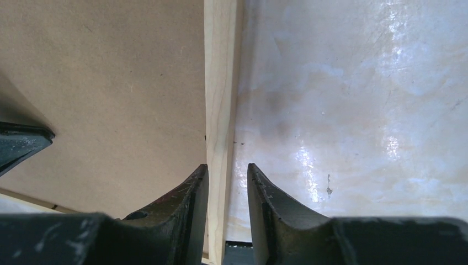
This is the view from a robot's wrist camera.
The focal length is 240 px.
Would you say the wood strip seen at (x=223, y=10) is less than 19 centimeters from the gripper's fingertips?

yes

